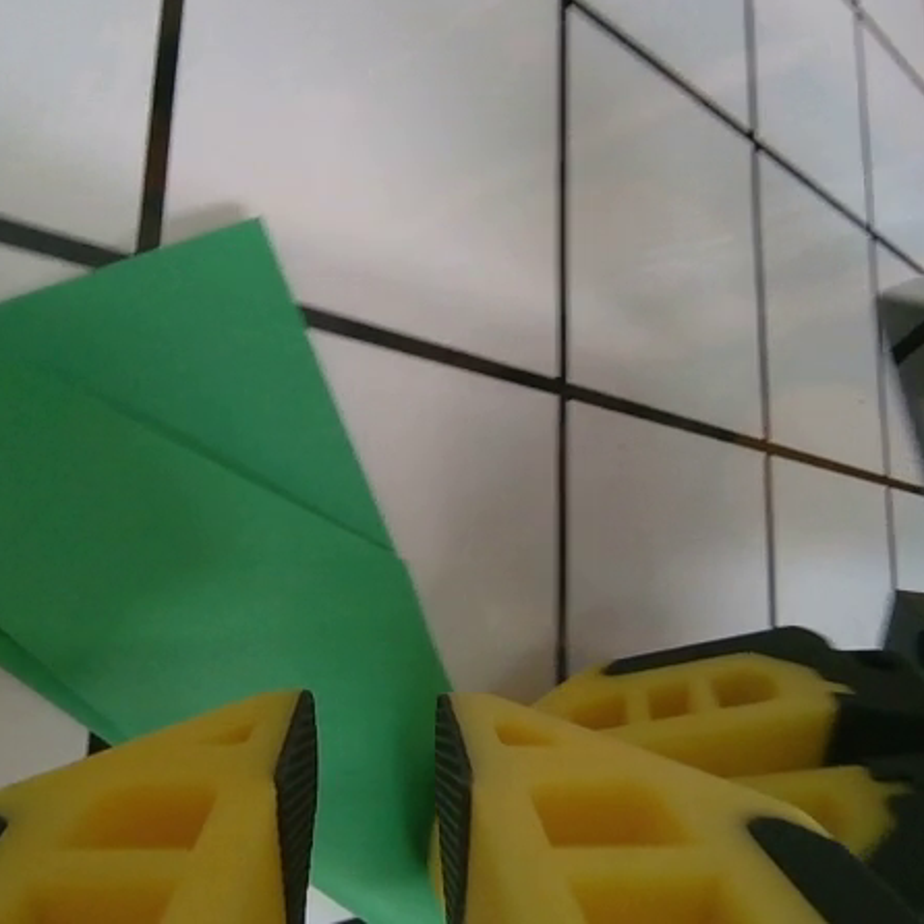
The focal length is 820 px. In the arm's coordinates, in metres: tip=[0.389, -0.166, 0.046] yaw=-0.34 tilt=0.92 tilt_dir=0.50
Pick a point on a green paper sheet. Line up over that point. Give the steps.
Green paper sheet: pixel (195, 525)
Where the gripper would land: (222, 697)
Offset right in the picture ~ -0.006 m
Offset up in the picture ~ 0.025 m
Picture right, in the arm's axes = (cos(yaw), sin(yaw)) = (cos(-0.34), sin(-0.34)) = (0.943, -0.333)
Picture up, in the arm's axes = (-sin(yaw), cos(yaw)) = (0.333, 0.943)
Move = offset right * picture right + offset up * picture up = -0.006 * (0.943, -0.333) + 0.025 * (0.333, 0.943) = (0.003, 0.026) m
Target = tip + move = (0.389, -0.166) + (0.003, 0.026) = (0.392, -0.140) m
Distance to move = sqrt(0.003**2 + 0.026**2) = 0.026 m
Lined up before moving (within 0.02 m)? 0.026 >= 0.02, so no
